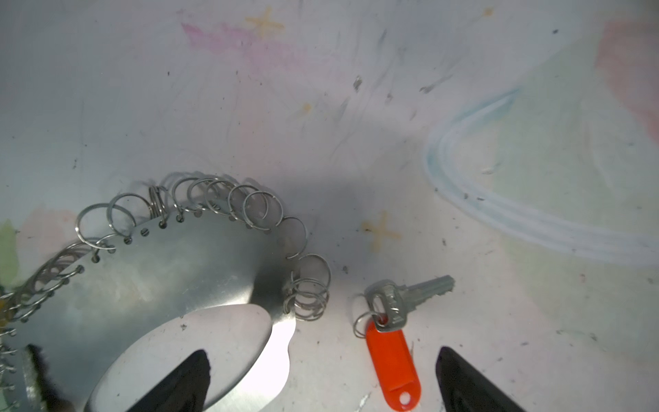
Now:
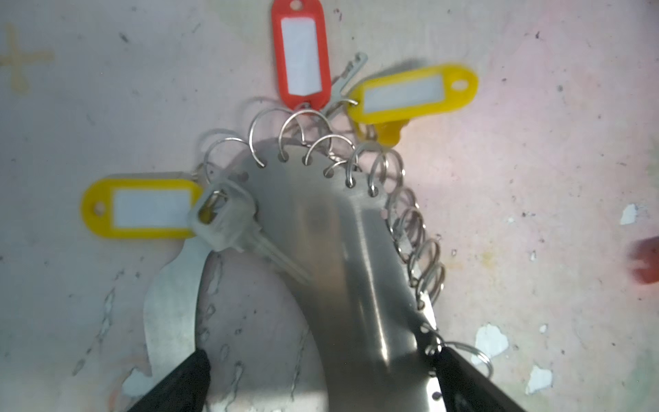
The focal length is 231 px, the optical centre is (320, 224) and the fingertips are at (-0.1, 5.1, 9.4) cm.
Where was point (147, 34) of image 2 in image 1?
[457, 245]
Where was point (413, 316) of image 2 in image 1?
out of view
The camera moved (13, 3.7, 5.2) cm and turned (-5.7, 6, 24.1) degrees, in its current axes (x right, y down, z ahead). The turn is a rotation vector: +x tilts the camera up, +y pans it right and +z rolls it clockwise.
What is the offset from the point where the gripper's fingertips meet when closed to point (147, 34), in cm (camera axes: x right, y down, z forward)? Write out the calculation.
Match in image 1: (457, 245)
Lens distortion: small
Corrected for the turn = (457, 245) rotated by (5.7, -6, -24.1) degrees = (420, 172)
Shift in x = 420 - 147 = 273 px
Pixels from centre = 420 - 320 = 100 px
Depth = (focal length * move right - pixels from centre * move ahead) / shift = (231 * 13 - 100 * 5.2) / 273 = (3003 - 520) / 273 = 2483 / 273 = 9.1 cm
Right of the camera ~ -6.8 cm
Down from the camera ~ -7.0 cm
Offset = (right, down, depth) - fingertips = (-6.8, -7.0, 9.1) - (-0.1, 5.1, 9.4) = (-6.7, -12.1, -0.3) cm
Between the fingers? no
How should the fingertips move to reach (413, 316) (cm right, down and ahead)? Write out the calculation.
Match in image 1: out of view, so can't triangulate
Estimated depth ~ 10.2 cm
Right of the camera ~ 4.1 cm
Down from the camera ~ 3.7 cm
Offset = (right, down, depth) - fingertips = (4.1, 3.7, 10.2) - (-0.1, 5.1, 9.4) = (4.2, -1.4, 0.8) cm
Between the fingers? maybe
